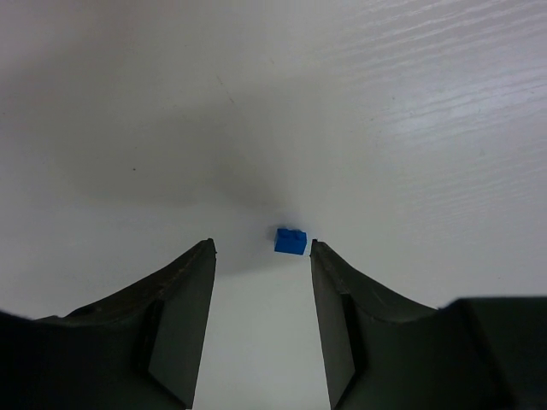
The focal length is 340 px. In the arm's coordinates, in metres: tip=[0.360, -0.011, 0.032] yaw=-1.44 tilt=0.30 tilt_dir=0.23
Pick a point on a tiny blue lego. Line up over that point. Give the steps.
Tiny blue lego: at (291, 241)
Spot straight below the gripper: (264, 216)
Gap right in the picture ~ 0.015 m
Gap up in the picture ~ -0.012 m
Picture right, in the arm's axes = (cos(yaw), sin(yaw)) = (cos(-1.44), sin(-1.44)) = (0.130, -0.991)
Picture up, in the arm's axes = (-sin(yaw), cos(yaw)) = (0.991, 0.130)
Move = gap right * picture right + gap up * picture up = 0.015 * (0.130, -0.991) + (-0.012) * (0.991, 0.130) = (-0.010, -0.016) m
Goal = tip + move = (0.360, -0.011) + (-0.010, -0.016) = (0.350, -0.027) m
Length of the move = sqrt((-0.010)**2 + (-0.016)**2) = 0.019 m
Lined up to begin with (within 0.02 m)? 0.019 < 0.02, so yes
